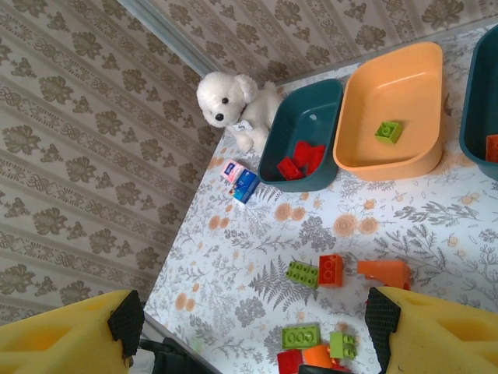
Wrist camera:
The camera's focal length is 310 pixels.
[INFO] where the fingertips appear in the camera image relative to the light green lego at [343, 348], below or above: above
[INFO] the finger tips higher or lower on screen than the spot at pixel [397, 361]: higher
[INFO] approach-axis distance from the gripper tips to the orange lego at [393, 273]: 244 millimeters
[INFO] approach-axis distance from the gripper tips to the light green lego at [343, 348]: 201 millimeters
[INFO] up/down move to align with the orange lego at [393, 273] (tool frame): 202 millimeters down
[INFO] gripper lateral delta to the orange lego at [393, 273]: 190 millimeters right
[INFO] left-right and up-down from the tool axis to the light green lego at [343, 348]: 123 millimeters right, 292 millimeters down
